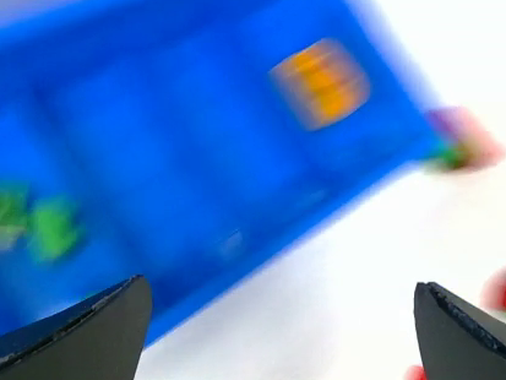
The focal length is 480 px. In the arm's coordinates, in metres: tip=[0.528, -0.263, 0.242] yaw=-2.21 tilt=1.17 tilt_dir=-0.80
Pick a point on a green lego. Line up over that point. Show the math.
Green lego: at (54, 229)
Going straight down, the gripper lands at: (184, 329)
Error right in the image ≈ -0.095 m
Error up in the image ≈ 0.063 m
Image right, in the arm's axes = (cos(yaw), sin(yaw)) = (cos(-2.21), sin(-2.21)) = (-0.597, -0.803)
Image up, in the arm's axes = (-sin(yaw), cos(yaw)) = (0.803, -0.597)
Move = error right × image right + error up × image up = -0.095 × (-0.597, -0.803) + 0.063 × (0.803, -0.597) = (0.107, 0.039) m
Target = tip + move = (0.528, -0.263) + (0.107, 0.039) = (0.635, -0.224) m
Distance to move = √(0.107² + 0.039²) = 0.114 m
Lined up before the move (within 0.02 m)? 0.114 ≥ 0.02, so no
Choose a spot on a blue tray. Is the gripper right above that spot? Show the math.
Blue tray: at (134, 103)
Going straight down, the gripper lands at: (184, 329)
Error right in the image ≈ -0.053 m
Error up in the image ≈ 0.171 m
Image right, in the arm's axes = (cos(yaw), sin(yaw)) = (cos(-2.21), sin(-2.21)) = (-0.597, -0.803)
Image up, in the arm's axes = (-sin(yaw), cos(yaw)) = (0.803, -0.597)
Move = error right × image right + error up × image up = -0.053 × (-0.597, -0.803) + 0.171 × (0.803, -0.597) = (0.169, -0.060) m
Target = tip + move = (0.528, -0.263) + (0.169, -0.060) = (0.697, -0.323) m
Distance to move = √(0.169² + (-0.060)²) = 0.179 m
Lined up (within 0.02 m)? 0.179 ≥ 0.02, so no
